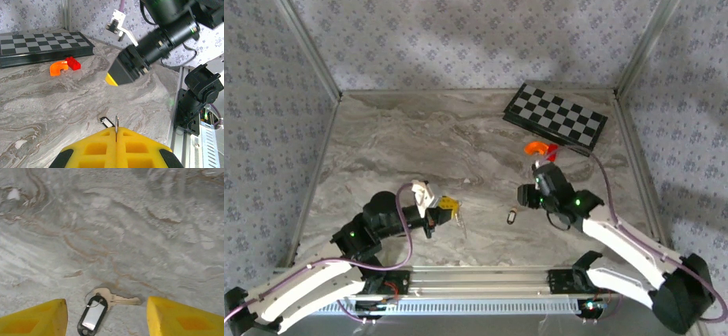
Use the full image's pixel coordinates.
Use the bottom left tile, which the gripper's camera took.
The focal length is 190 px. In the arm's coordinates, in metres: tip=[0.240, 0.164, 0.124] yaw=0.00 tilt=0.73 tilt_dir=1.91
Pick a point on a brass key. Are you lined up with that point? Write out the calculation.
Brass key: pixel (119, 299)
Going straight down, the gripper lands at: (136, 293)
Error right in the image ≈ -0.018 m
Error up in the image ≈ -0.006 m
Image right, in the arm's axes = (cos(yaw), sin(yaw)) = (cos(0.00), sin(0.00)) = (1.000, 0.000)
Image up, in the arm's axes = (-sin(yaw), cos(yaw)) = (0.000, 1.000)
Move = error right × image right + error up × image up = -0.018 × (1.000, 0.000) + (-0.006) × (0.000, 1.000) = (-0.018, -0.006) m
Target = tip + move = (0.240, 0.164) + (-0.018, -0.006) = (0.222, 0.158) m
Length of the move = √((-0.018)² + (-0.006)²) = 0.019 m
Lined up (within 0.02 m)? 0.019 < 0.02, so yes
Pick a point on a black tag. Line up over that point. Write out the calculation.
Black tag: pixel (93, 316)
Going straight down, the gripper lands at: (136, 293)
Error right in the image ≈ -0.049 m
Error up in the image ≈ -0.024 m
Image right, in the arm's axes = (cos(yaw), sin(yaw)) = (cos(0.00), sin(0.00)) = (1.000, 0.000)
Image up, in the arm's axes = (-sin(yaw), cos(yaw)) = (0.000, 1.000)
Move = error right × image right + error up × image up = -0.049 × (1.000, 0.000) + (-0.024) × (0.000, 1.000) = (-0.049, -0.024) m
Target = tip + move = (0.240, 0.164) + (-0.049, -0.024) = (0.191, 0.140) m
Length of the move = √((-0.049)² + (-0.024)²) = 0.055 m
Already lined up (within 0.02 m)? 0.055 ≥ 0.02, so no
